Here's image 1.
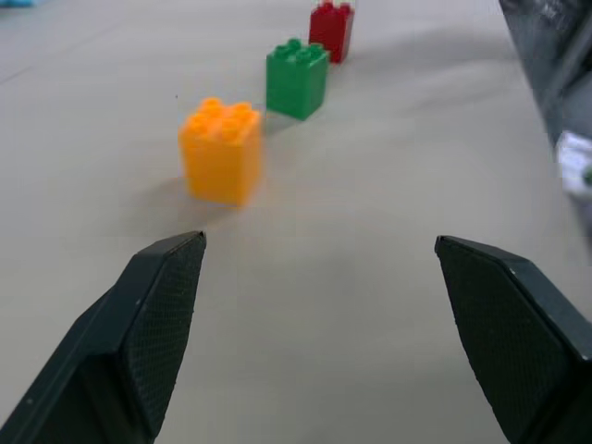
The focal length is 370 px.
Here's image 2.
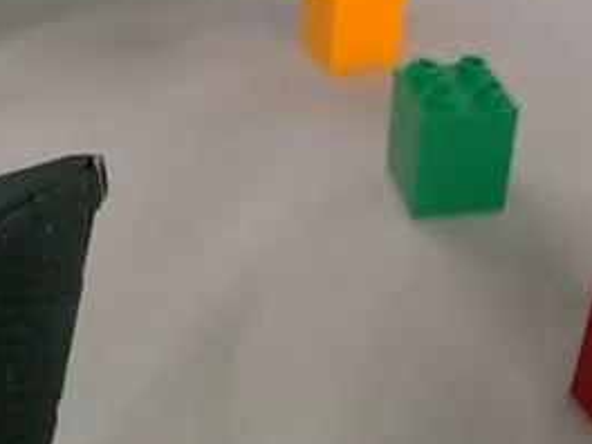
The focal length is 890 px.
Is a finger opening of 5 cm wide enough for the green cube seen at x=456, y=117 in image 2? yes
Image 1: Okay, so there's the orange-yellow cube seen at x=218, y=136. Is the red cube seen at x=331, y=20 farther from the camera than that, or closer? farther
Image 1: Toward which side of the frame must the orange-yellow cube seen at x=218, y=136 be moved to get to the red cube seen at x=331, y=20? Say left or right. right
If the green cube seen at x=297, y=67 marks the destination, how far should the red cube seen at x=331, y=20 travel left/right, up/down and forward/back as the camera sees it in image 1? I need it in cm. left: 2.9 cm; down: 7.1 cm; back: 7.2 cm
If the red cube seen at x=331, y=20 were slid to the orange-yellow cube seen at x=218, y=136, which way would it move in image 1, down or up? down
